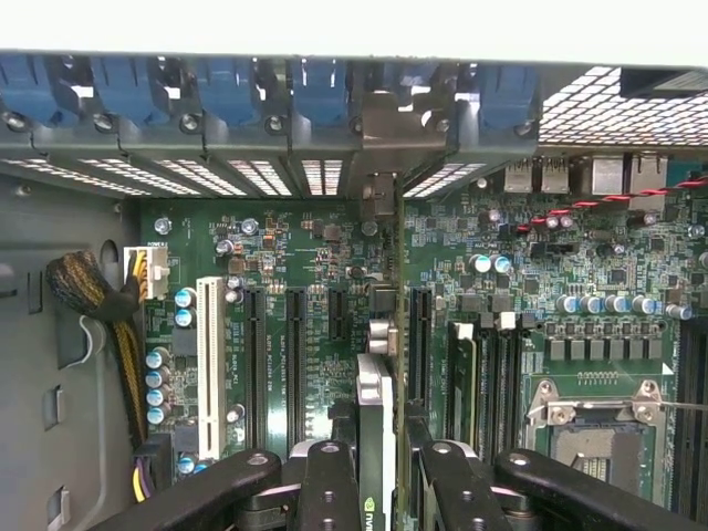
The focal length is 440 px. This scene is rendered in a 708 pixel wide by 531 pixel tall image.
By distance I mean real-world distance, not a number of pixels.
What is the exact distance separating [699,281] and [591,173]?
3.78 inches

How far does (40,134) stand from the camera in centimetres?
10.2

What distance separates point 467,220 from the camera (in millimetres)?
220

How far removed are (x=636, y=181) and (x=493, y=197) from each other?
6.2cm

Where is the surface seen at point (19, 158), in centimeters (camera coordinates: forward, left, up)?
(11.3, 8.8, 3.0)

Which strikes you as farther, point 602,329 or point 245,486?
point 602,329

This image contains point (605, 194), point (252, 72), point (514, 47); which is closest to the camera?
point (514, 47)

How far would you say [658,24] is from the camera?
67 millimetres

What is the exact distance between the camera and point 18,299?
0.138m

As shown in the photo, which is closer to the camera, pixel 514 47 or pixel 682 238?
pixel 514 47

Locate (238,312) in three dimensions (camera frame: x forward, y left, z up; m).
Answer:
(0.214, 0.056, -0.020)

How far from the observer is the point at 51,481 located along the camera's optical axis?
155 mm

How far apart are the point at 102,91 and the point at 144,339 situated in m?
0.150

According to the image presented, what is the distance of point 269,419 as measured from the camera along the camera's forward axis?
0.218m

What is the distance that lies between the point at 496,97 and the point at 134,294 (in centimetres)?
14.6

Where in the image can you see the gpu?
[373, 433]

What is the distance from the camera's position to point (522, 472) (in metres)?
0.101

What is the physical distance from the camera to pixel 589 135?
16.8 cm
